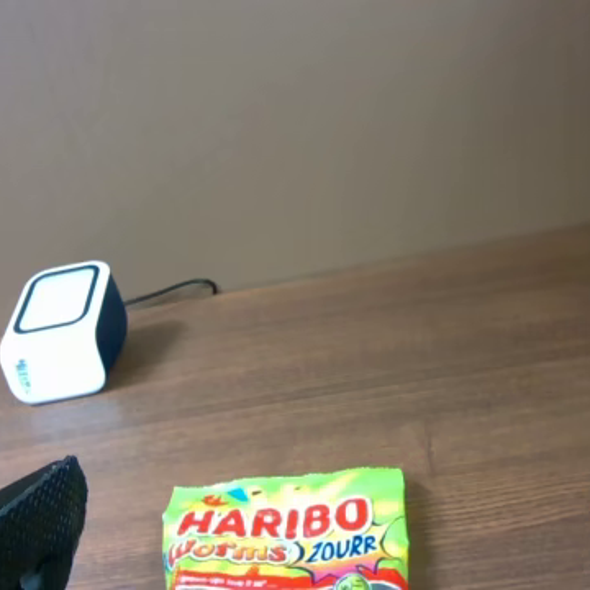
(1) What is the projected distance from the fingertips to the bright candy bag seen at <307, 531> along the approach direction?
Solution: Approximately 131 mm
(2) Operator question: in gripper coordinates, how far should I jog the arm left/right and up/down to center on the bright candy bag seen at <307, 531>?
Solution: Left 19 mm, down 160 mm
